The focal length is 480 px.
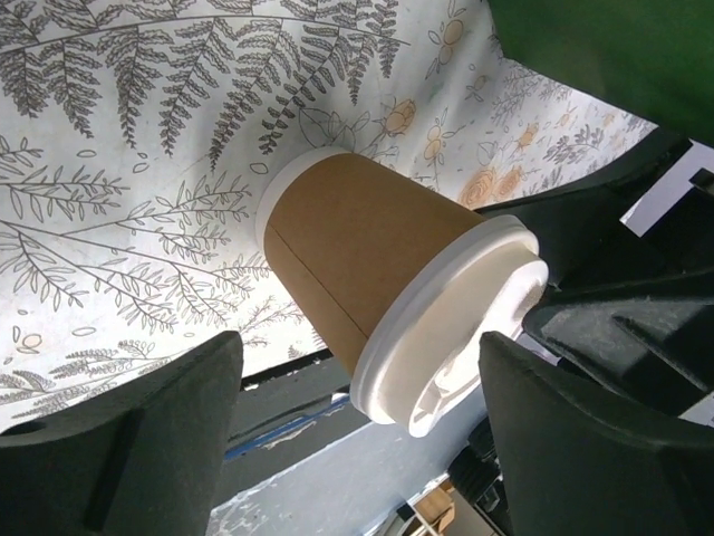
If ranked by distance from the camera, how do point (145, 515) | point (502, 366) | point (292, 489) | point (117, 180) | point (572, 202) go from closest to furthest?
point (145, 515) → point (502, 366) → point (117, 180) → point (572, 202) → point (292, 489)

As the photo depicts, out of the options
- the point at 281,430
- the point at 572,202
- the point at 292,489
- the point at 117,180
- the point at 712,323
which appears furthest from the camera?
the point at 292,489

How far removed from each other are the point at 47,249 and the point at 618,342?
206mm

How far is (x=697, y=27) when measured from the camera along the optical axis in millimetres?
150

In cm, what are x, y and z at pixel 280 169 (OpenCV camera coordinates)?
(-3.1, -4.0, 19.8)

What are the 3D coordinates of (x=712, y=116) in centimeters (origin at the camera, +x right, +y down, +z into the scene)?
(13.7, -5.8, 18.0)

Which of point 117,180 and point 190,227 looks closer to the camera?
point 117,180

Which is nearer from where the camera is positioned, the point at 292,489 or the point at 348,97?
the point at 348,97

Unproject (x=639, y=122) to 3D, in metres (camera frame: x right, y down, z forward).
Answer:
(0.285, -0.146, 0.473)

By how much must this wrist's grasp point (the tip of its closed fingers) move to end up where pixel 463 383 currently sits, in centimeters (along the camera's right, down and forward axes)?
(3.8, 2.3, 2.9)

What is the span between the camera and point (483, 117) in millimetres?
276

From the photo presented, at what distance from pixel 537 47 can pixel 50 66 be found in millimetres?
198

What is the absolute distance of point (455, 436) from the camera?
777 millimetres

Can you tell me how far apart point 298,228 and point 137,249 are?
0.192 ft

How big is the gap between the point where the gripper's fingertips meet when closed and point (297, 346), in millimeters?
145

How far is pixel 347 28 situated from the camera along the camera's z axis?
17.9cm

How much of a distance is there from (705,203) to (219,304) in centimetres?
24.2

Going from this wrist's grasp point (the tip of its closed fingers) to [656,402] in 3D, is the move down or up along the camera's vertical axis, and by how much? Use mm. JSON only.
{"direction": "down", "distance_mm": 35}

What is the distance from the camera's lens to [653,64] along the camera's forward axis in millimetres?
178

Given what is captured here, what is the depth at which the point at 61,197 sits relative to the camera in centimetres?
14.6

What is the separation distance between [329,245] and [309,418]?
0.218 metres

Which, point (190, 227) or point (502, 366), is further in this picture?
point (190, 227)

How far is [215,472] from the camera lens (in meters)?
0.120

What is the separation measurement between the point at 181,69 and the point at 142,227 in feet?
0.184

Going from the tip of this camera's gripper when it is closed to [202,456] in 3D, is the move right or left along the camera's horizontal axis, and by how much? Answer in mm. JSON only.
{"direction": "left", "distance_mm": 38}

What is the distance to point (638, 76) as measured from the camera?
19.0 cm

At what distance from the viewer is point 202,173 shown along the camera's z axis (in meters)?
0.174
